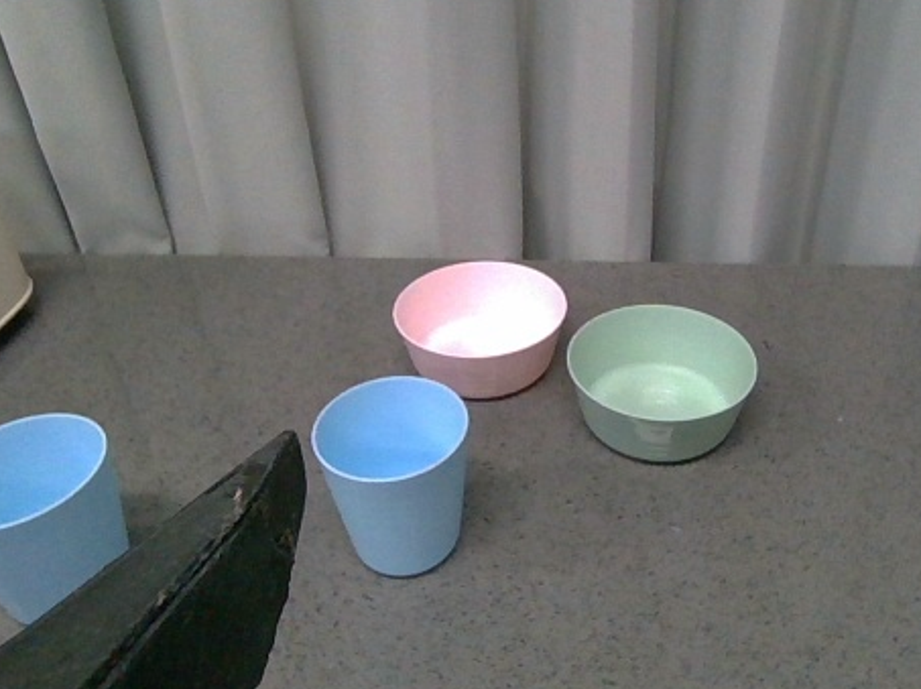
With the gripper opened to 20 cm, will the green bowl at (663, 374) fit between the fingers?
yes
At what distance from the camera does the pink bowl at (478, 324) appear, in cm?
60.9
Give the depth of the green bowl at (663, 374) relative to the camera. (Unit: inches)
21.9
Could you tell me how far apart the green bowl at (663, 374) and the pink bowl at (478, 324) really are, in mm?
145
